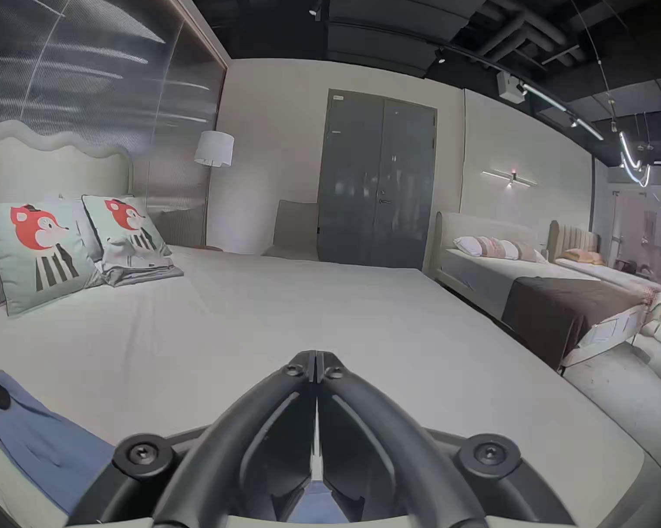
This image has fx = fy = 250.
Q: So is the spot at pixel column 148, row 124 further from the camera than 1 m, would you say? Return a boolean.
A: True
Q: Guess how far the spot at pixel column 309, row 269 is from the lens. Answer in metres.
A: ~1.25 m.
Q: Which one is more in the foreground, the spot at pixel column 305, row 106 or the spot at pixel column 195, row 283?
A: The spot at pixel column 195, row 283.
